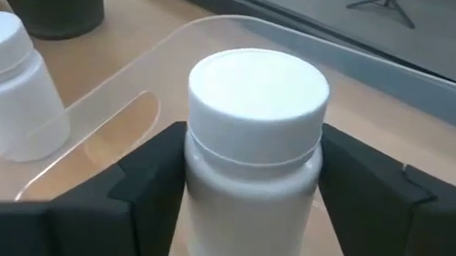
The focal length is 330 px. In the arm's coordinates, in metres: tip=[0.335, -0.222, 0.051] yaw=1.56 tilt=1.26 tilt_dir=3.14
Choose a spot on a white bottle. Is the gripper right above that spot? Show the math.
White bottle: at (254, 153)
Going straight down, the gripper lands at: (253, 143)
Offset right in the image ≈ -0.003 m
Offset up in the image ≈ -0.025 m
Image right, in the arm's axes = (cos(yaw), sin(yaw)) = (cos(1.56), sin(1.56)) = (0.011, 1.000)
Image up, in the arm's axes = (-sin(yaw), cos(yaw)) = (-1.000, 0.011)
Move = offset right × image right + offset up × image up = -0.003 × (0.011, 1.000) + (-0.025) × (-1.000, 0.011) = (0.025, -0.003) m
Target = tip + move = (0.335, -0.222) + (0.025, -0.003) = (0.360, -0.225) m
Length of the move = √(0.025² + (-0.003)²) = 0.025 m
Lined up (within 0.02 m)? 0.025 ≥ 0.02, so no
